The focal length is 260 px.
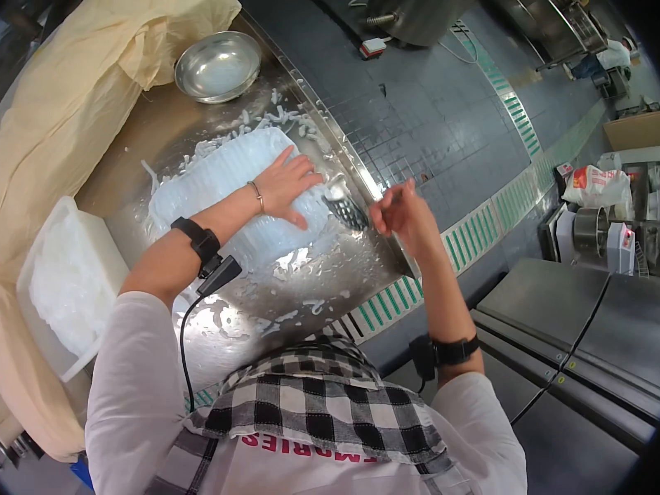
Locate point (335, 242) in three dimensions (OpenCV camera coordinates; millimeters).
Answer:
(11, -10, 474)

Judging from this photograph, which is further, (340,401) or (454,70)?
(454,70)

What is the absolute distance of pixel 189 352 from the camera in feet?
1.433

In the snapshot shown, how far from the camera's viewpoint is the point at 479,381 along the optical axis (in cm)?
25.7

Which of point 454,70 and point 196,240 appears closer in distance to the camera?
point 196,240

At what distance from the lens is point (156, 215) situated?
0.406m

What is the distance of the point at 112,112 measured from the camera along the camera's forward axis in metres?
0.290

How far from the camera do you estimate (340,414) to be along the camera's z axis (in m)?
0.203

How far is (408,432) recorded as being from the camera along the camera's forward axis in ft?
0.607

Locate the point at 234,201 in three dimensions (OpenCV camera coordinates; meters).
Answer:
(-0.136, -0.067, 0.341)

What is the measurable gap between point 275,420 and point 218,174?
1.347 feet

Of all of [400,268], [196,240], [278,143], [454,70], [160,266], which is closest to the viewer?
[160,266]

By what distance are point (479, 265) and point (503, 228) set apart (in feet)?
1.084

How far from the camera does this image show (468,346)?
30.7cm

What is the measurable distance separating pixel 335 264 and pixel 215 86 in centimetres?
42.8

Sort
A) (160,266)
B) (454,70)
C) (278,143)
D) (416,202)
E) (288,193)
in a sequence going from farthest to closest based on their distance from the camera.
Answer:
(454,70)
(278,143)
(288,193)
(416,202)
(160,266)

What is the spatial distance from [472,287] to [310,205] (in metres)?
1.241

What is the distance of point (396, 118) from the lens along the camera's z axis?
1.239 metres

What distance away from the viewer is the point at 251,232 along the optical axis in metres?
0.440

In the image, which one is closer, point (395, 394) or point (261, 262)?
point (395, 394)

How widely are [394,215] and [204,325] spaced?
40.5 centimetres

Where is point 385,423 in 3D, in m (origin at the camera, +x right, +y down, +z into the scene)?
(0.057, 0.168, 0.197)

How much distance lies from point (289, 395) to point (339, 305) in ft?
0.925
